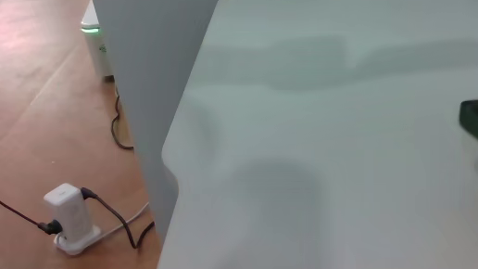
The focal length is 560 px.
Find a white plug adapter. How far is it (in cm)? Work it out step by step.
Position in the image: (65, 200)
Edges: (53, 190), (83, 249)
Span in the image = √((83 - 53)² + (249 - 190)²) = 66 px
Actual span ≈ 16.0 cm
Depth = focal length × actual span / span in the image = 560 × 16.0 / 66 = 135.8 cm
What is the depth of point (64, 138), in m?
1.814
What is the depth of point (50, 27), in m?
2.587
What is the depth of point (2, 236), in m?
1.448
